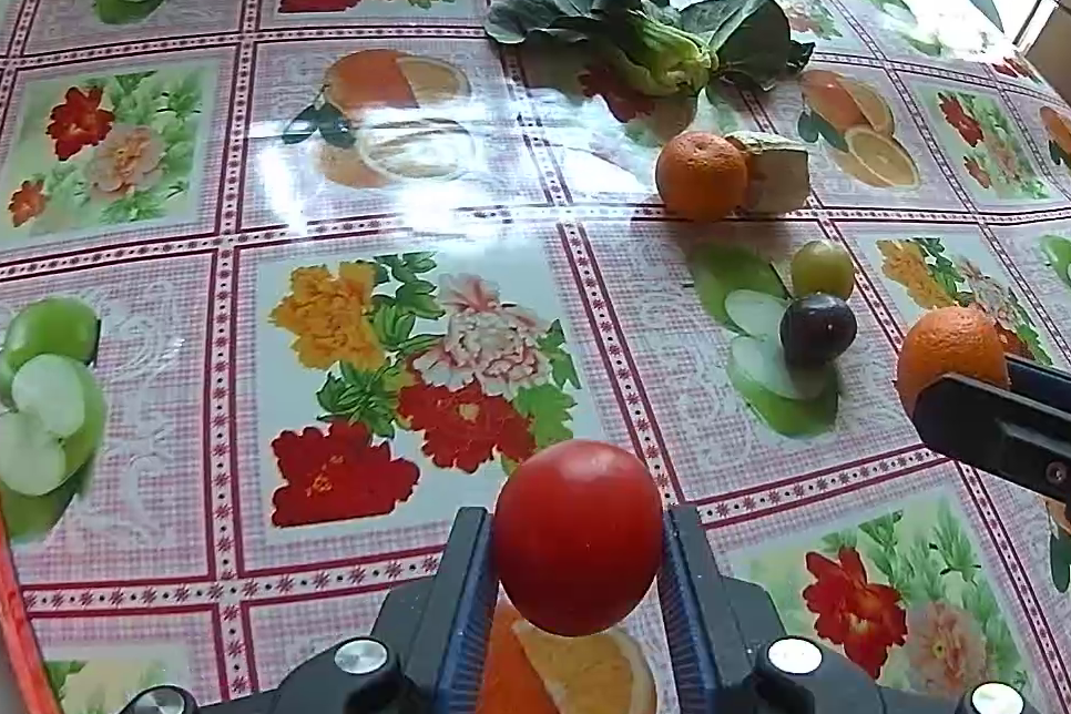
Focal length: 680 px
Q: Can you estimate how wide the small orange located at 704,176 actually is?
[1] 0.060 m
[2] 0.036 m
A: 2
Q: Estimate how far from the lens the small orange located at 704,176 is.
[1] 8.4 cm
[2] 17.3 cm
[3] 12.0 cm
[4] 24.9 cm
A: 4
